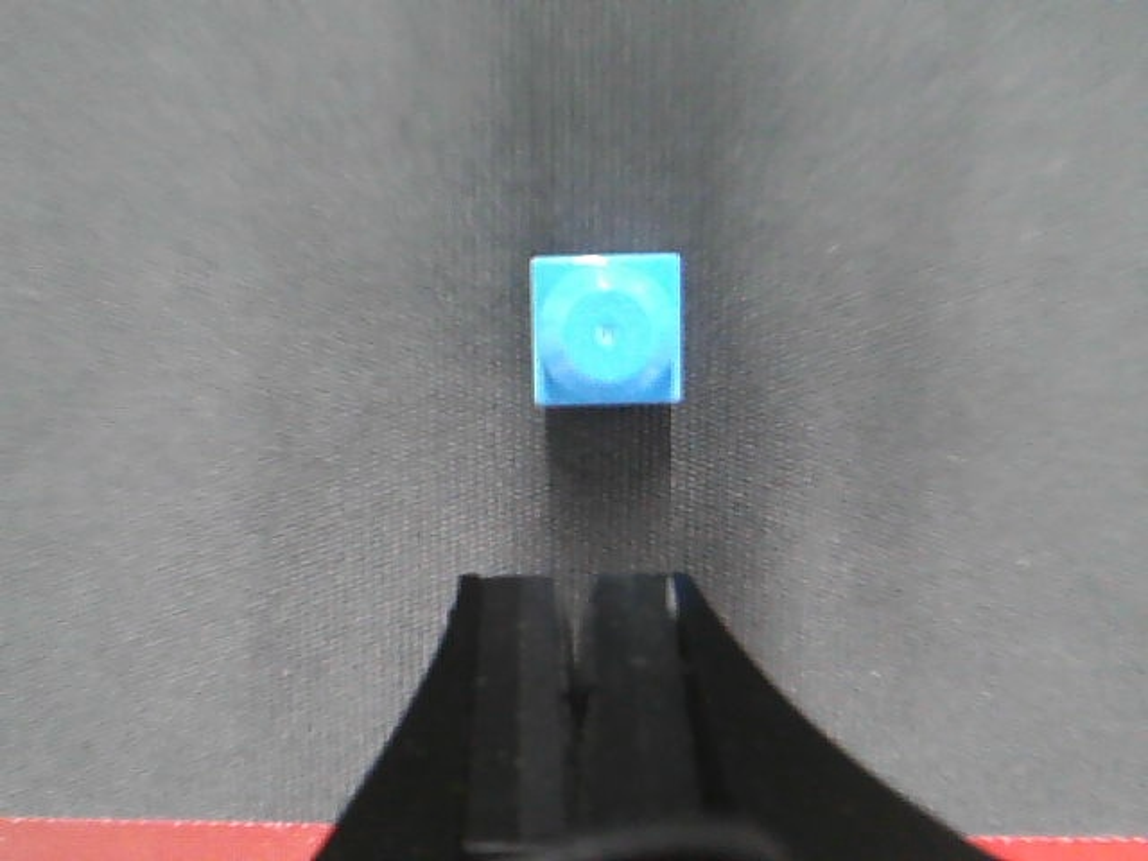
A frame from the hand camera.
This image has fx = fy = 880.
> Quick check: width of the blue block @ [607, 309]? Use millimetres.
Close to 32 mm.
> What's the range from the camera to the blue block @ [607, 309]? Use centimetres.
Approximately 19.5 cm.
